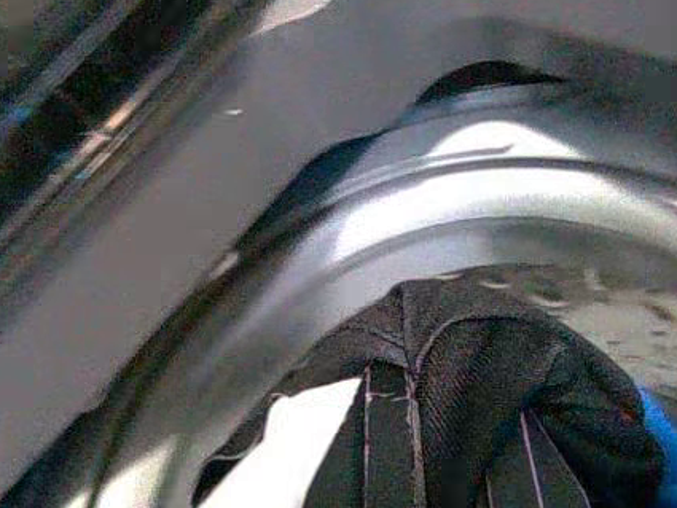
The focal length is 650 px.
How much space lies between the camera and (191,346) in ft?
1.17

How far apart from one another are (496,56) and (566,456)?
20.6cm

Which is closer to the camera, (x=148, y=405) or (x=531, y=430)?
(x=531, y=430)

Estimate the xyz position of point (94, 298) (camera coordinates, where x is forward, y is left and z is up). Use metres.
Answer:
(0.251, 0.093, -0.017)

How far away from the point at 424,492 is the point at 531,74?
25.3cm

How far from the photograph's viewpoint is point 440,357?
94mm

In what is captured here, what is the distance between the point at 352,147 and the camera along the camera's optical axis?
32.8cm

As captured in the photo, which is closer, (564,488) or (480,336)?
(564,488)

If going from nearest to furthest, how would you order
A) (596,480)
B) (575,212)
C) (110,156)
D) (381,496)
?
(381,496), (596,480), (110,156), (575,212)

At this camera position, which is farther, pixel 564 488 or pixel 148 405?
pixel 148 405

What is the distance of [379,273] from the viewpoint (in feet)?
1.17

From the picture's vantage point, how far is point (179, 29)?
0.24 meters

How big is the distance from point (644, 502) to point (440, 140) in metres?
0.24

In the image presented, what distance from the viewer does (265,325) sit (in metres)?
0.37

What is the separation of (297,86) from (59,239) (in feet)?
0.35

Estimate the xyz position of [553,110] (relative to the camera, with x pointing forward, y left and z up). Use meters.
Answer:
(0.300, -0.099, 0.066)

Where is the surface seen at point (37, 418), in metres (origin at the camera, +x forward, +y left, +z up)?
(0.259, 0.120, -0.066)

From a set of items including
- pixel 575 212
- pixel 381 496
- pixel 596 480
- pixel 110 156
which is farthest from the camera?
pixel 575 212

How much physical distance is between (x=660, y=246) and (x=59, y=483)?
31.2 cm

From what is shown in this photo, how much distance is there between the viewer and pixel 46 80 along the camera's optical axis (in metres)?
0.23

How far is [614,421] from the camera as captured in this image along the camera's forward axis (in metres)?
0.10

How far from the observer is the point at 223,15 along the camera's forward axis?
9.55 inches

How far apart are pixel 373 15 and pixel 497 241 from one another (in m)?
0.14
